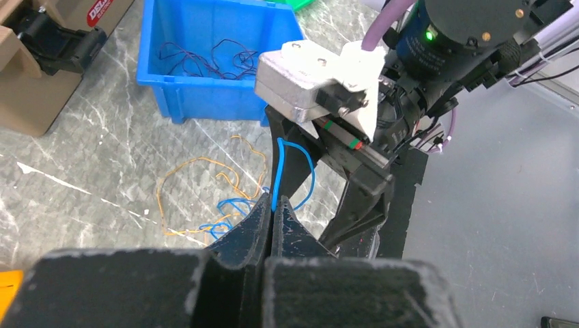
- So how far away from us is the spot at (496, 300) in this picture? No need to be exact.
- About 49 centimetres
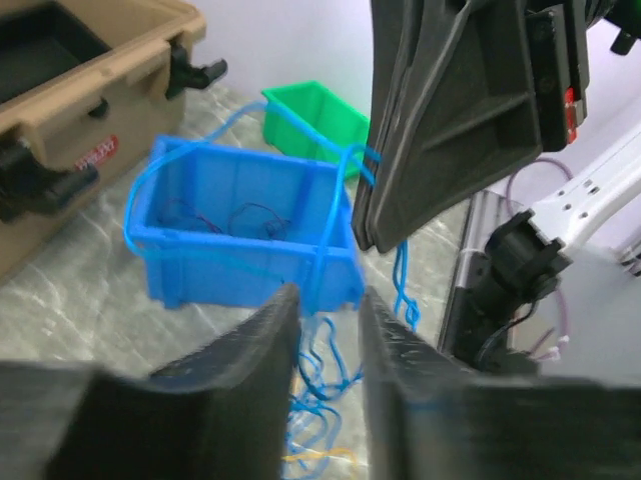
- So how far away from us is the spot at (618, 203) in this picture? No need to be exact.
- About 43 centimetres
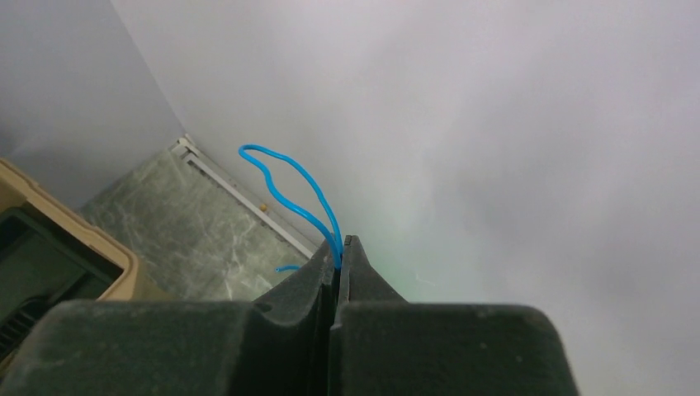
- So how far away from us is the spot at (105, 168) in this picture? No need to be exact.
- About 55 centimetres
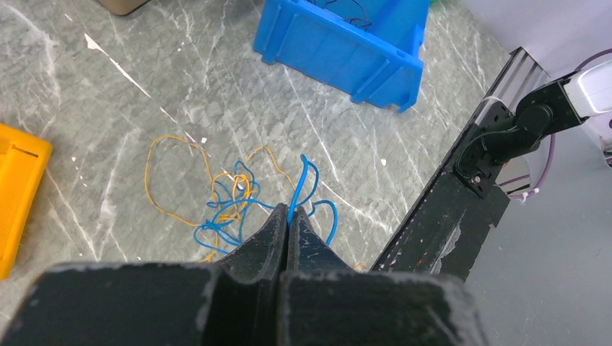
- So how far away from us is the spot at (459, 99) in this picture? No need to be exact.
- About 54 centimetres
